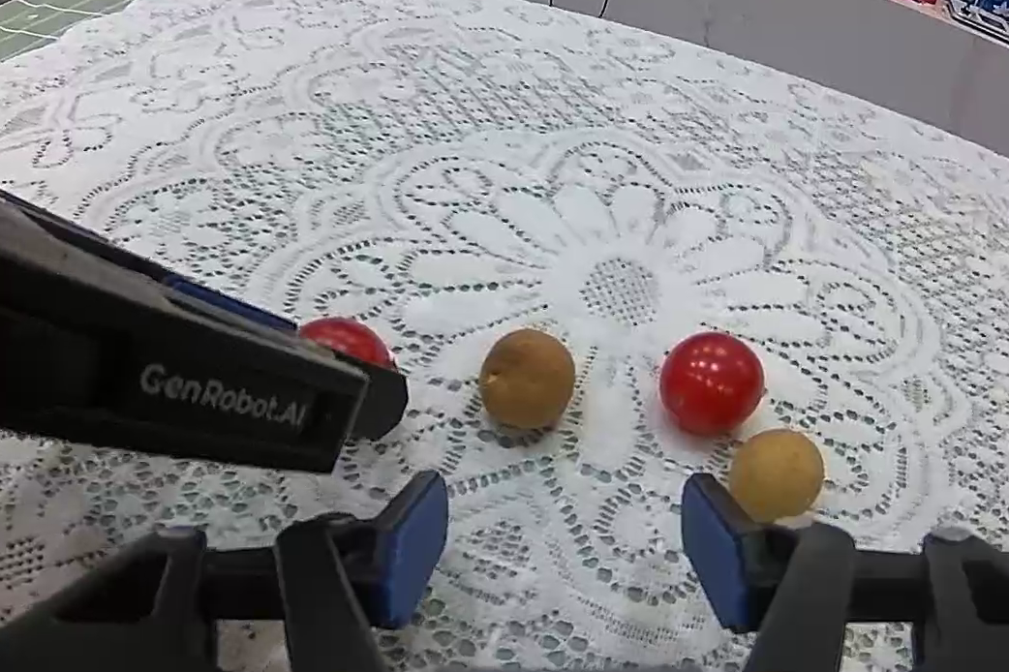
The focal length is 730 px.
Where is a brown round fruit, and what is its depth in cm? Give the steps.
Pixel: (528, 369)
Edge pixels: (515, 427), (539, 331)
Size in the image = √((539 - 515)² + (427 - 331)²) = 99 px
Physical size ≈ 2.7 cm
Depth = focal length × physical size / size in the image = 730 × 2.7 / 99 = 19.9 cm
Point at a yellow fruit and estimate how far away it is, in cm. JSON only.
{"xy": [775, 470], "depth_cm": 18.1}
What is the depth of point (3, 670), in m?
0.048
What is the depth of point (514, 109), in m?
0.362
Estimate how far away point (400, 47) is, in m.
0.411
